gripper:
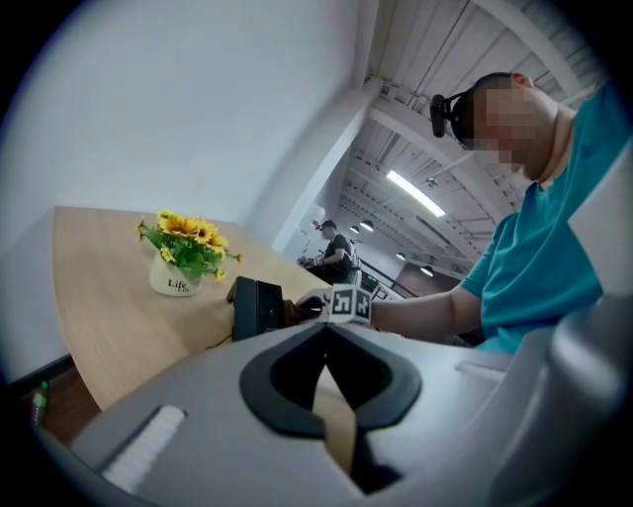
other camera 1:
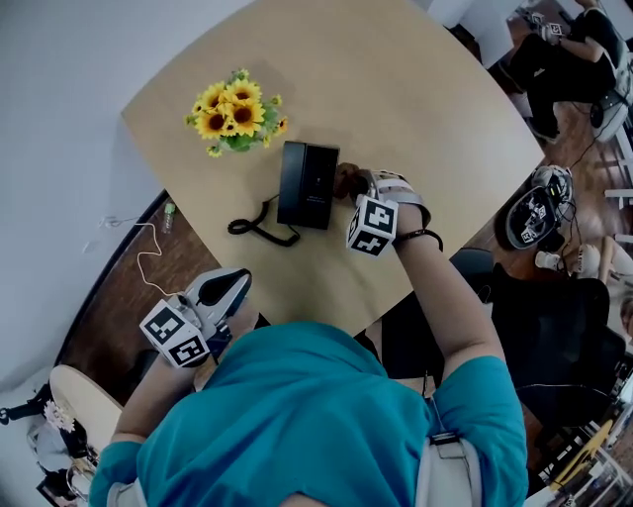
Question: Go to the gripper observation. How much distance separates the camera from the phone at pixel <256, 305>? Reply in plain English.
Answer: The distance between the lens and the phone at pixel <256, 305> is 0.30 meters.

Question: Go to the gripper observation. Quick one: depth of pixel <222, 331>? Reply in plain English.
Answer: Pixel <222, 331> lies at roughly 0.26 meters from the camera.

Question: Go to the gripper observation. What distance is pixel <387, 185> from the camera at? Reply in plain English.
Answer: Pixel <387, 185> lies at roughly 3.13 meters from the camera.

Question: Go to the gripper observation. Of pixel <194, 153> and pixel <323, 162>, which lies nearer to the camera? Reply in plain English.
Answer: Of pixel <194, 153> and pixel <323, 162>, the camera is closer to pixel <194, 153>.

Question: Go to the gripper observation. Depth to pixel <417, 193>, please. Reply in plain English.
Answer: Looking through the camera, pixel <417, 193> is about 2.01 meters away.

